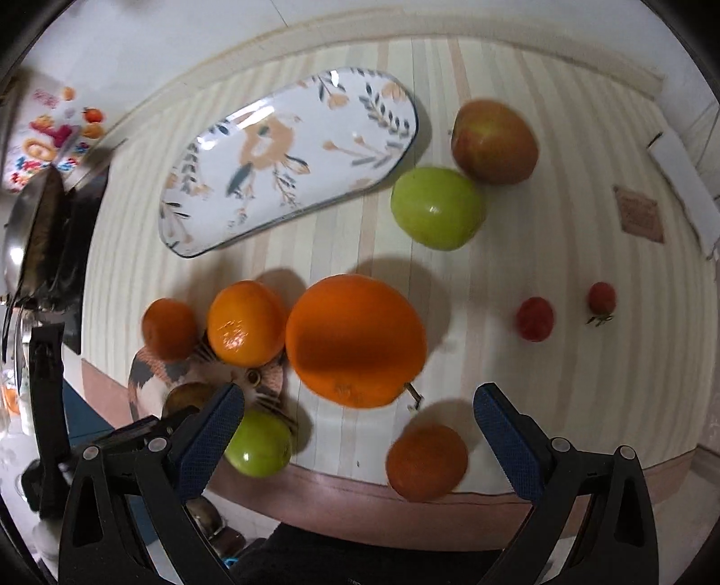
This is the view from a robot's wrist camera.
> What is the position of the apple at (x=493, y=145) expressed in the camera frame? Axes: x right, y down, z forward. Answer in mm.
(86, -103, 140)
